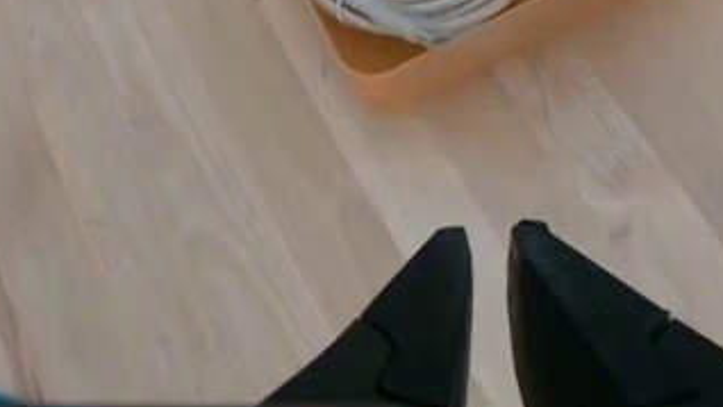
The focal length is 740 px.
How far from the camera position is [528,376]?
9.4 cm

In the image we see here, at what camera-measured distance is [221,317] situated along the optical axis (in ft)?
1.25

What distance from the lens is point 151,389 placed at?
377 millimetres

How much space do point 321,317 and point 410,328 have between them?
30.7 centimetres

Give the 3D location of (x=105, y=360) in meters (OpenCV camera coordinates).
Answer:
(-0.126, 0.077, 0.383)

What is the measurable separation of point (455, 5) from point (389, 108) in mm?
69

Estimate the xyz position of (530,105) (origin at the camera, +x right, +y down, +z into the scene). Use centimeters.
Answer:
(9.2, -5.3, 39.3)

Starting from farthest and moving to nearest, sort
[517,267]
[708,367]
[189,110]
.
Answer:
[189,110] → [517,267] → [708,367]

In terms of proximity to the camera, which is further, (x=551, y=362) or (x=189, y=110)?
(x=189, y=110)

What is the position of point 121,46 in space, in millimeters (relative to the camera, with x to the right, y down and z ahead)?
(-140, -92, 434)

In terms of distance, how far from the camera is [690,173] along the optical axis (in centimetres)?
37.1

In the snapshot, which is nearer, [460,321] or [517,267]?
[460,321]

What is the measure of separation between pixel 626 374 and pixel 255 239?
1.105ft

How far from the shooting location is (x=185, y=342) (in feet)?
1.25

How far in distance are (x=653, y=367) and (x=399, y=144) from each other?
13.18 inches

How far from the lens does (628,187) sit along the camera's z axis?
1.227 ft

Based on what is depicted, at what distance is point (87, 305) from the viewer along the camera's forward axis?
392 millimetres

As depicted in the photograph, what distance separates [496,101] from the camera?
0.40 meters

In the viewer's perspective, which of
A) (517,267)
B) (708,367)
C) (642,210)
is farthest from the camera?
(642,210)

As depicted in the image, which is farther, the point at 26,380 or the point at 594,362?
the point at 26,380

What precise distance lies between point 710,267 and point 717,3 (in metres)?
0.15

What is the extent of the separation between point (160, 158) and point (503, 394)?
21.9cm

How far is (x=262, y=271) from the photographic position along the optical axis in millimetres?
386
